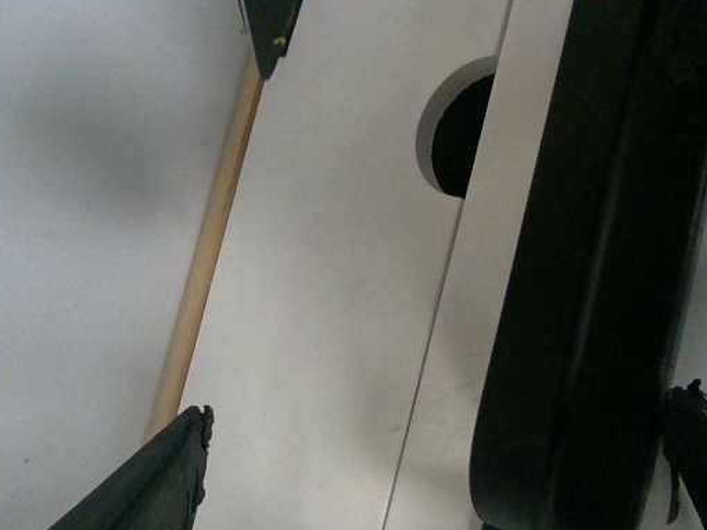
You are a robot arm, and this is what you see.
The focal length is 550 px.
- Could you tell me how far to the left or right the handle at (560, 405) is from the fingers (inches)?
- Right by 0.9 in
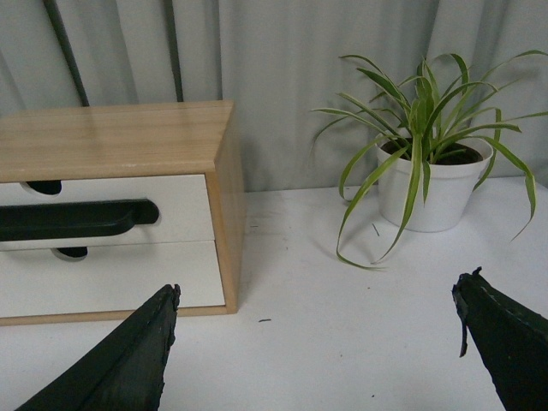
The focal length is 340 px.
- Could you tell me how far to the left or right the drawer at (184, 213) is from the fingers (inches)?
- Left by 4.0 in
